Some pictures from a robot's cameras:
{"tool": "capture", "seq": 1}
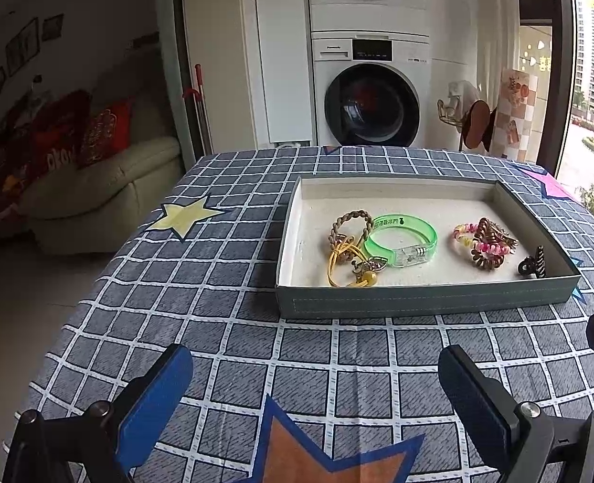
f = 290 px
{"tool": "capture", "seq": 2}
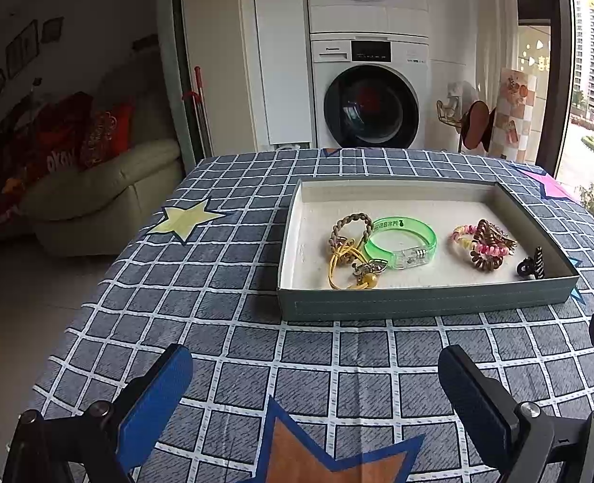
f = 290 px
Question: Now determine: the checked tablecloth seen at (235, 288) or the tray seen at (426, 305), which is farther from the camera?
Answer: The checked tablecloth, I'd say.

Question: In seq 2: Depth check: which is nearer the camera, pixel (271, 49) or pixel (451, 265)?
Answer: Pixel (451, 265) is in front.

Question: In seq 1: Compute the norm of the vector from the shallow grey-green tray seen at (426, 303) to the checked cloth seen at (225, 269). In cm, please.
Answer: Straight line: 19.4 cm.

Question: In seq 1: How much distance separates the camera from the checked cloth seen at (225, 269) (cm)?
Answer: Its depth is about 29.4 cm.

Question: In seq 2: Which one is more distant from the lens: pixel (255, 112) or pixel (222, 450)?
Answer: Pixel (255, 112), by depth.

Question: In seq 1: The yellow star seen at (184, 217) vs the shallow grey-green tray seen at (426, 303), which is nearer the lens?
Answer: The nearer one is the shallow grey-green tray.

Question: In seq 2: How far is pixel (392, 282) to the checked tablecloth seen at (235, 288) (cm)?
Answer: ~14.8 cm

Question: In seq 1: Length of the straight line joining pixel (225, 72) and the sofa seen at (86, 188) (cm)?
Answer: Around 74.9 cm, point to point.

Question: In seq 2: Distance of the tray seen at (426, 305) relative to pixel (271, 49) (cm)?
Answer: About 149.7 cm.

